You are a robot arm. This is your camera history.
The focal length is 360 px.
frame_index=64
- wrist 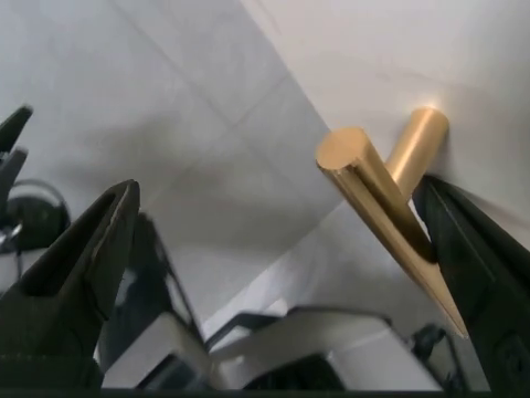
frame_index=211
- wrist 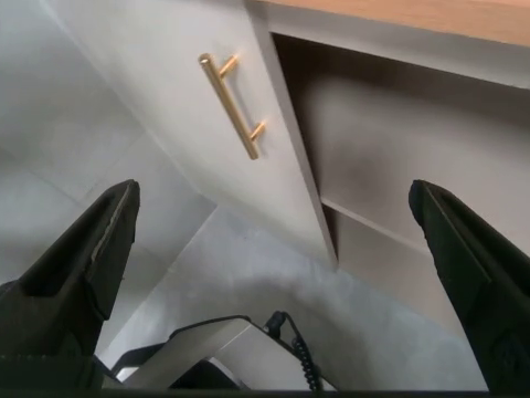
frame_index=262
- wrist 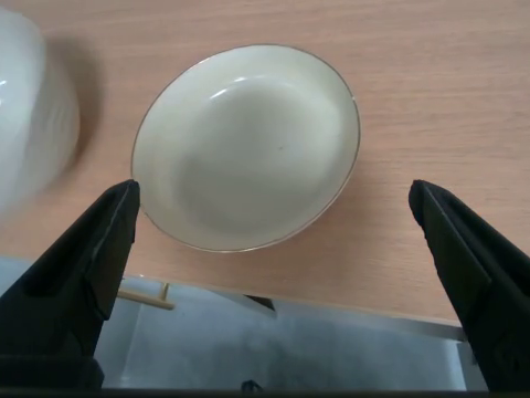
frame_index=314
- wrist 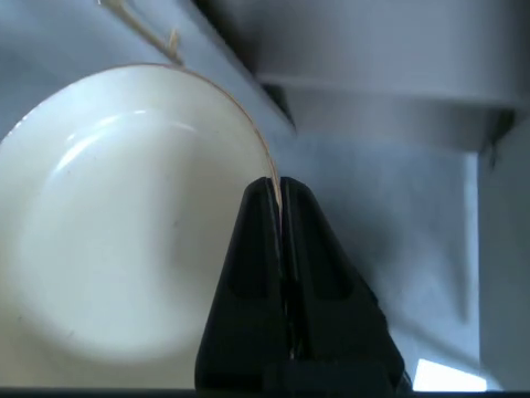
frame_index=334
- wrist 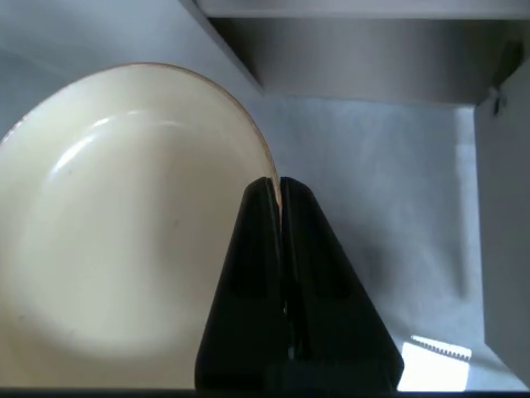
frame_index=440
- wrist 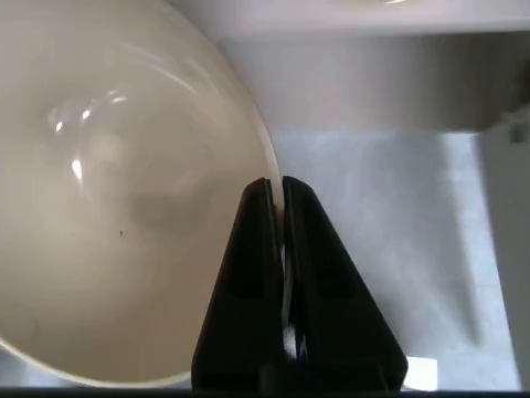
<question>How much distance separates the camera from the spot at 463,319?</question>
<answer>65.0 cm</answer>
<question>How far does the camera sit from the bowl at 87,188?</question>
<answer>18.3 cm</answer>
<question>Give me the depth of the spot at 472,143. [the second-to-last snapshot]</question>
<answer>73.8 cm</answer>
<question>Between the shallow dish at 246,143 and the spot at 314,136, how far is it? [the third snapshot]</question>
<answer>4.9 cm</answer>
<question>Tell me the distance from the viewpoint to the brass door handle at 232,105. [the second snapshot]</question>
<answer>37.4 cm</answer>
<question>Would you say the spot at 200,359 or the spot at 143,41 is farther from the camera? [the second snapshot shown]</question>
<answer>The spot at 200,359</answer>
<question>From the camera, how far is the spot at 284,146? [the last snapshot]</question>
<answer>72.1 cm</answer>
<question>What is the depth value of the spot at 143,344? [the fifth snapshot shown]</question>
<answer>16.2 cm</answer>
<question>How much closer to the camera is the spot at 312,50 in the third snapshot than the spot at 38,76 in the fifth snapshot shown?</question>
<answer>42.4 cm</answer>
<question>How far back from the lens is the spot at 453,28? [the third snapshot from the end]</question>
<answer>48.4 cm</answer>
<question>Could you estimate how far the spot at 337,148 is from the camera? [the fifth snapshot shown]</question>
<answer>81.6 cm</answer>
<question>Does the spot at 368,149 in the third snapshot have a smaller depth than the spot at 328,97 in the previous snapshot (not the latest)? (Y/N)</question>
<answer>Y</answer>
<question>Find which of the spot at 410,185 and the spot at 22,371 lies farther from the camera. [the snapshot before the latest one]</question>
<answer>The spot at 410,185</answer>
